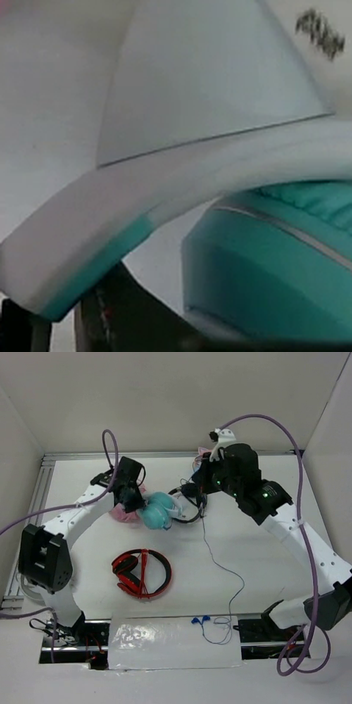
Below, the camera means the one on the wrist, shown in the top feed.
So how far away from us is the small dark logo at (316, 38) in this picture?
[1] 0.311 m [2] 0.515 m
[1]
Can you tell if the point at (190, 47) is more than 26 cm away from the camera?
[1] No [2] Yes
[1]
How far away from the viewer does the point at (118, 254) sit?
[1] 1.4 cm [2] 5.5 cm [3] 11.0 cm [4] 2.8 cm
[3]
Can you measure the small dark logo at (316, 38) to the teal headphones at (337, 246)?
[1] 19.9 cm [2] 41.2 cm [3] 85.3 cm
[1]
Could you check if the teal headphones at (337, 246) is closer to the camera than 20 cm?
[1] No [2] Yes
[2]
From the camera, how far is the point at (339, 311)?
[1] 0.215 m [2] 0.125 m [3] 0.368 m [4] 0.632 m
[2]
